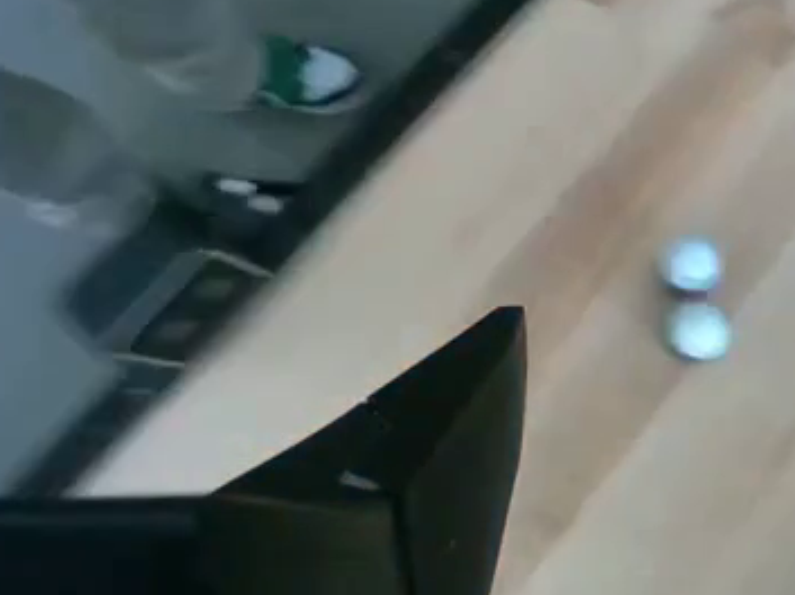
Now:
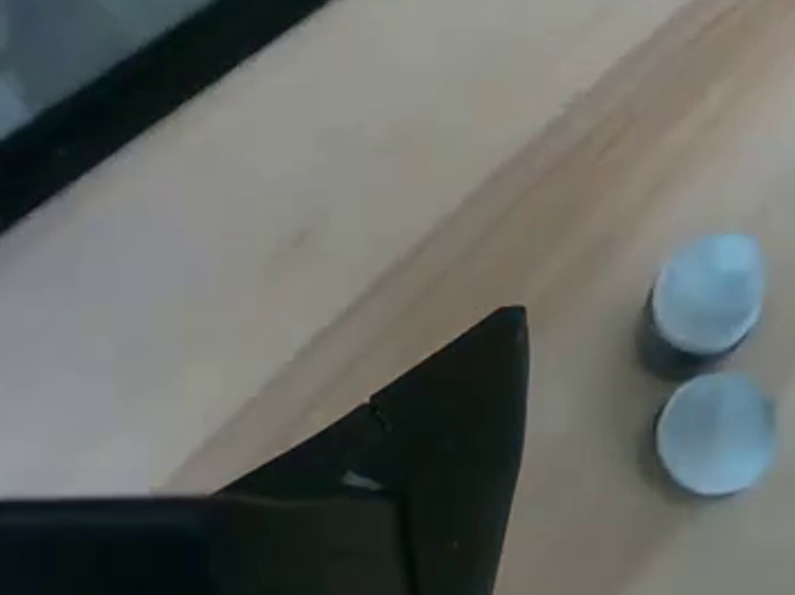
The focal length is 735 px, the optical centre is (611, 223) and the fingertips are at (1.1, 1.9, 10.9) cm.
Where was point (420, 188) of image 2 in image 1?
[526, 202]
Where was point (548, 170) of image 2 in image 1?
[600, 184]
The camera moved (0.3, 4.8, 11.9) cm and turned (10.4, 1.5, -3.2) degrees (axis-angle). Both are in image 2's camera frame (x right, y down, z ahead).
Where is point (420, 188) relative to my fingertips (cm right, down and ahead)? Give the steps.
Same point in image 1: (526, 202)
Lens distortion: small
Corrected for the turn = (526, 202) rotated by (-10.4, -1.5, 3.2) degrees = (503, 331)
Shift in y = 331 - 188 = 143 px
Pixels from centre = 331 - 223 = 108 px
Depth = (focal length × move down - pixels from centre × move ahead) / shift = (735 × 4.8 - 108 × 11.9) / 143 = (3528 - 1285.2) / 143 = 2242.8 / 143 = 15.7 cm
Right of the camera = (x - centre x) × depth / focal length = (420 - 611) × 15.7 / 735 = -4.1 cm
Down from the camera = (y - centre y) × depth / focal length = (188 - 223) × 15.7 / 735 = -0.7 cm
From the fingertips = (right, down, depth) - fingertips = (-4.1, -0.7, 15.7) - (1.1, 1.9, 10.9) = (-5.2, -2.6, 4.8) cm
Is that point where the fingertips would close? no
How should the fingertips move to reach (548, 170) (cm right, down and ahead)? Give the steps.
Same point in image 1: (600, 184)
Lens distortion: small
Corrected for the turn = (600, 184) rotated by (-10.4, -1.5, 3.2) degrees = (579, 317)
Shift in y = 317 - 170 = 147 px
Pixels from centre = 317 - 223 = 94 px
Depth = (focal length × move down - pixels from centre × move ahead) / shift = (735 × 4.8 - 94 × 11.9) / 147 = (3528 - 1118.6) / 147 = 2409.4 / 147 = 16.4 cm
Right of the camera = (x - centre x) × depth / focal length = (548 - 611) × 16.4 / 735 = -1.4 cm
Down from the camera = (y - centre y) × depth / focal length = (170 - 223) × 16.4 / 735 = -1.2 cm
From the fingertips = (right, down, depth) - fingertips = (-1.4, -1.2, 16.4) - (1.1, 1.9, 10.9) = (-2.5, -3.1, 5.5) cm
Is that point where the fingertips would close? no
